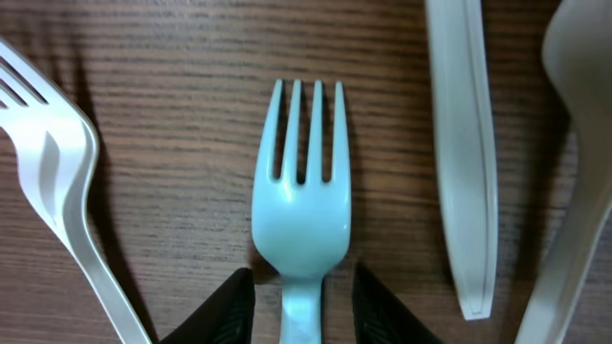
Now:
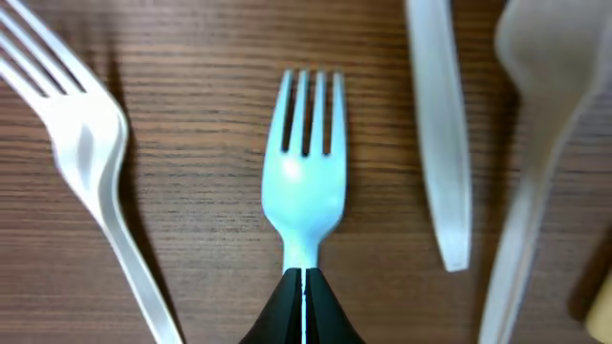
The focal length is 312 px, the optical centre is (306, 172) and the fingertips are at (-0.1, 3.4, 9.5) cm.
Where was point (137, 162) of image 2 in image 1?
[110, 181]
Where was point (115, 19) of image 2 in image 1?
[78, 19]
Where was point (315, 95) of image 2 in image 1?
[311, 112]
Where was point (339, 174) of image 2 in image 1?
[343, 205]
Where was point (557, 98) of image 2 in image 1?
out of view
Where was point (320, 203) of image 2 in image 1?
[320, 238]
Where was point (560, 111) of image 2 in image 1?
out of view
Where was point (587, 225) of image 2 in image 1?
out of view
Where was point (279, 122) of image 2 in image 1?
[269, 143]
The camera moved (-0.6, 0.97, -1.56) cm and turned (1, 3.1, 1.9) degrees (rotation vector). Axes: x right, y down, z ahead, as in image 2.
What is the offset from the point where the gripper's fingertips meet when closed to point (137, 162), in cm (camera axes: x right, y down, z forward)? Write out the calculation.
Same point in image 1: (110, 181)
Lens distortion: small
Corrected for the turn = (110, 181) rotated by (-1, -3.1, -1.9) degrees = (86, 194)
Disparity in x = 86 - 137 = -51 px
Pixels from centre = 86 - 306 = -220 px
Depth = (focal length * move right - pixels from centre * move ahead) / disparity = (312 * (-0.6) - (-220) * (-1.56)) / (-51) = (-187.2 - 343.2) / (-51) = -530.4 / (-51) = 10.4 cm
Right of the camera = (x - centre x) * depth / focal length = (137 - 306) * 10.4 / 312 = -5.6 cm
Down from the camera = (y - centre y) * depth / focal length = (162 - 172) * 10.4 / 312 = -0.3 cm
Offset = (right, down, depth) - fingertips = (-5.6, -0.3, 10.4) - (-0.1, 3.4, 9.5) = (-5.5, -3.7, 0.9) cm
Between the fingers? no
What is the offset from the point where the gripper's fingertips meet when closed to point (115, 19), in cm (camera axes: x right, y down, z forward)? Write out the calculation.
Same point in image 1: (78, 19)
Lens distortion: small
Corrected for the turn = (78, 19) rotated by (-1, -3.1, -1.9) degrees = (48, 27)
Disparity in x = 48 - 115 = -67 px
Pixels from centre = 48 - 306 = -258 px
Depth = (focal length * move right - pixels from centre * move ahead) / disparity = (312 * (-0.6) - (-258) * (-1.56)) / (-67) = (-187.2 - 402.48) / (-67) = -589.68 / (-67) = 8.8 cm
Right of the camera = (x - centre x) * depth / focal length = (115 - 306) * 8.8 / 312 = -5.4 cm
Down from the camera = (y - centre y) * depth / focal length = (19 - 172) * 8.8 / 312 = -4.3 cm
Offset = (right, down, depth) - fingertips = (-5.4, -4.3, 8.8) - (-0.1, 3.4, 9.5) = (-5.3, -7.7, -0.7) cm
Between the fingers? no
